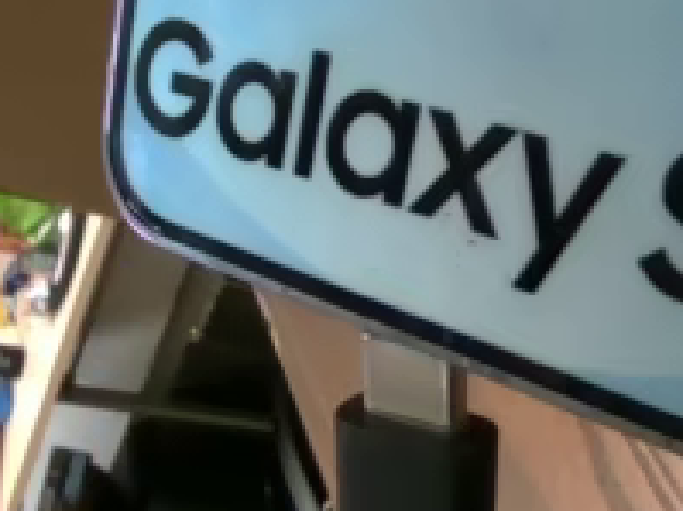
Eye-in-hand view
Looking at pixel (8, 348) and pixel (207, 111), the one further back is pixel (8, 348).
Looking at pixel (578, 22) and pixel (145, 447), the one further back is pixel (145, 447).
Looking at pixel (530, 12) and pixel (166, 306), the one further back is pixel (166, 306).
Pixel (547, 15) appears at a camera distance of sixty-seven millimetres.
